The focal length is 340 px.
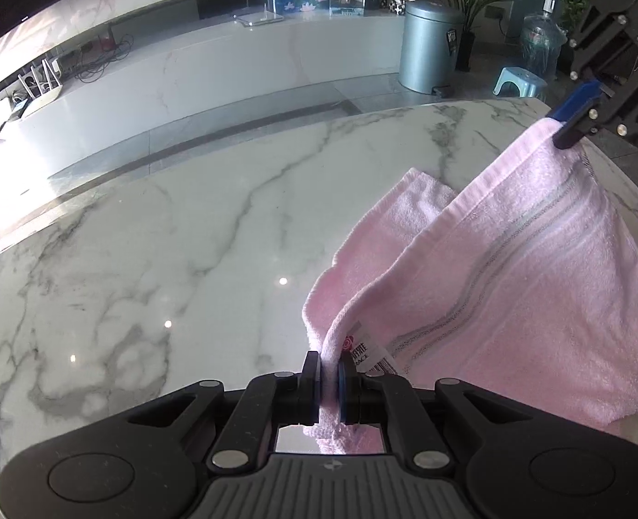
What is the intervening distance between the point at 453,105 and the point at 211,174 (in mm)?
377

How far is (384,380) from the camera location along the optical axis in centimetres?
9.9

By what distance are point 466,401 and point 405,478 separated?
0.110 feet

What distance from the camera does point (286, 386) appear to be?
0.103 metres

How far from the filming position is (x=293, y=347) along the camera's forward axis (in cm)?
25.1

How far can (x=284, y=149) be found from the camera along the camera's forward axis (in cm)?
39.9

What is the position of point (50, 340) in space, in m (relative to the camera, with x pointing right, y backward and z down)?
(-0.267, -0.254, 0.074)

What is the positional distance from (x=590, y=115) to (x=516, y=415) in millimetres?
188

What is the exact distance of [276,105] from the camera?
48.93 inches

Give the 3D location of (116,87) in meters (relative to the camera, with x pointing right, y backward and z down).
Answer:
(-0.760, -1.000, -0.651)

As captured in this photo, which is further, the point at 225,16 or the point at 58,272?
the point at 225,16

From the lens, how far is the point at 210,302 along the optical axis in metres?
0.277

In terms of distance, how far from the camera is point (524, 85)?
1.204m

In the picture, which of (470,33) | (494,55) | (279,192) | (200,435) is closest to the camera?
(200,435)

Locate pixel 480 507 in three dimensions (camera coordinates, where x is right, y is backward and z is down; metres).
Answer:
(0.026, -0.041, 0.041)

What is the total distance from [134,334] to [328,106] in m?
1.187

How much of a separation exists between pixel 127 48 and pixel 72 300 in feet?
4.619

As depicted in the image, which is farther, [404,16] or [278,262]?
[404,16]

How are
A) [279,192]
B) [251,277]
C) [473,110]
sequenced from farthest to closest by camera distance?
[473,110]
[279,192]
[251,277]

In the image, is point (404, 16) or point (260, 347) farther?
point (404, 16)

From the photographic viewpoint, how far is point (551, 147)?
0.180m

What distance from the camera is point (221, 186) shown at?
0.364m

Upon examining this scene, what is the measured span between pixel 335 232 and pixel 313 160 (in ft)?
0.366
